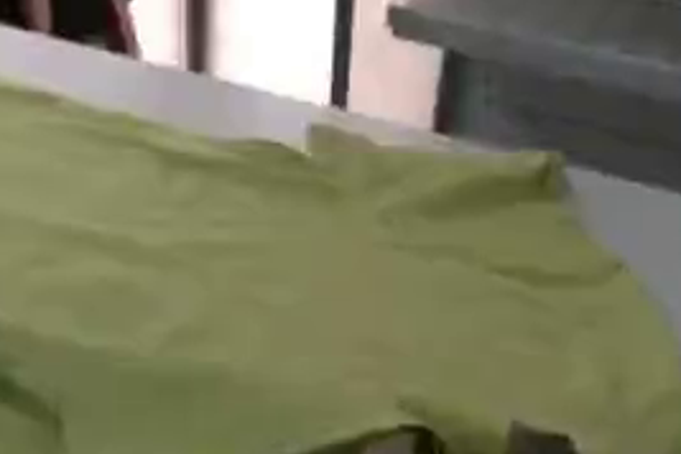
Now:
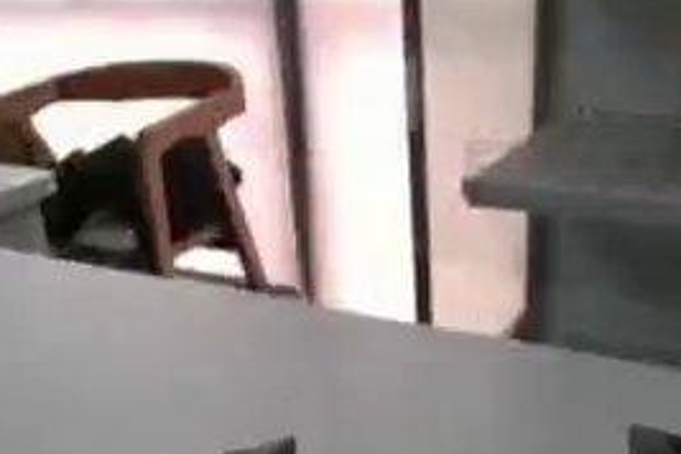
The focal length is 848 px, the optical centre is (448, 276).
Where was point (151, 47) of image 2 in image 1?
out of view
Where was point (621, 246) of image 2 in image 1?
[529, 104]
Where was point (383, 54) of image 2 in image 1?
out of view
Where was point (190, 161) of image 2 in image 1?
out of view
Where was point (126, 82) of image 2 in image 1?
out of view
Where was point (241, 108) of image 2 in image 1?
out of view
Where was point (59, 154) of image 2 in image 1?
out of view
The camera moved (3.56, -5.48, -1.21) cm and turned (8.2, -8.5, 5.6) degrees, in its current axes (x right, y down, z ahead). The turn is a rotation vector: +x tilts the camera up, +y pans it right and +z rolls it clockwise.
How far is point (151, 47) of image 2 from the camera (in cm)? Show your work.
Same point in image 1: out of view, so can't triangulate
Depth ≈ 206.8 cm
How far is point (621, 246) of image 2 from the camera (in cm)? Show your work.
Same point in image 1: (529, 104)
Lens distortion: small
With the camera's turn undone = (529, 104) rotated by (-8.2, 8.5, -5.6) degrees = (644, 212)
Parallax in y = 212 − 246 = -34 px
Pixels from centre = 212 − 276 = -64 px
Depth = (focal length × move down − pixels from centre × move ahead) ÷ parallax = (848 × (-5.48) − (-64) × (-1.21)) ÷ (-34) = (-4647.04 − 77.44) ÷ (-34) = -4724.48 ÷ (-34) = 139.0 cm
